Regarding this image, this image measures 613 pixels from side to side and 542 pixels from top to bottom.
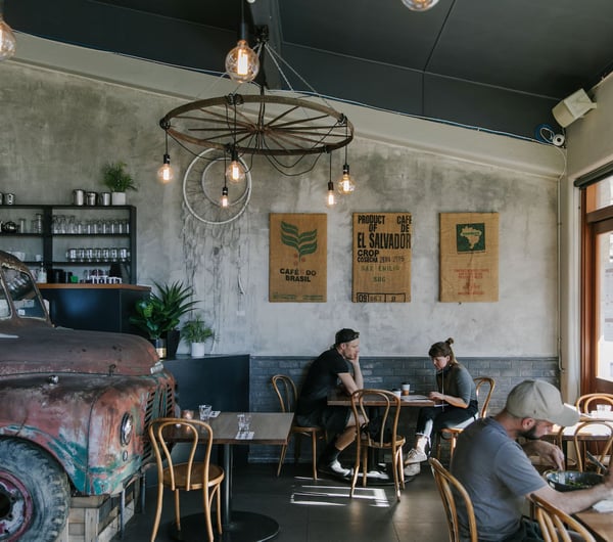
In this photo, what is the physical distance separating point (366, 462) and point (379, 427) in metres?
0.32

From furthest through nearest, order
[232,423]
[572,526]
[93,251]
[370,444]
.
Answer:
1. [93,251]
2. [370,444]
3. [232,423]
4. [572,526]

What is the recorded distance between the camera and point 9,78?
692 cm

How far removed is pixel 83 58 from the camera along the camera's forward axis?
685 cm

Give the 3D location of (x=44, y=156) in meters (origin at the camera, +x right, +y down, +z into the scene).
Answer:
(-2.77, -1.20, 6.90)

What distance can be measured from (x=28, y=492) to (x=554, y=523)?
2.87m

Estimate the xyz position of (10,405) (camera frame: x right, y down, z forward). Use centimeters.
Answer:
(-170, 77, 377)

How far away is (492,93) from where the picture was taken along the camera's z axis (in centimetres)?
684

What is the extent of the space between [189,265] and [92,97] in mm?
2060

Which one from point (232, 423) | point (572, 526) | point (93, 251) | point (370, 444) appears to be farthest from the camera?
point (93, 251)

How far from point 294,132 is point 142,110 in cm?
234

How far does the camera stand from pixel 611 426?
4.40 m

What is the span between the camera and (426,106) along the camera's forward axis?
688 centimetres

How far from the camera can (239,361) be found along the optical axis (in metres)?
6.71

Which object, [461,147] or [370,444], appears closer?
[370,444]

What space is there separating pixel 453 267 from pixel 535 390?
4113mm

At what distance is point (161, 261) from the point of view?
22.7 ft

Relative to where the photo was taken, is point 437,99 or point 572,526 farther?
point 437,99

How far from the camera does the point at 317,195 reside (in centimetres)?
696

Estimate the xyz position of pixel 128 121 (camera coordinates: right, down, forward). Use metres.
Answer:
(-1.90, -1.59, 6.96)

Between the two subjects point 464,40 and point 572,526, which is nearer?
point 572,526

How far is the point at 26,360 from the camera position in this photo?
407 centimetres

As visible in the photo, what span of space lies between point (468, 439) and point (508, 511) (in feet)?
1.08
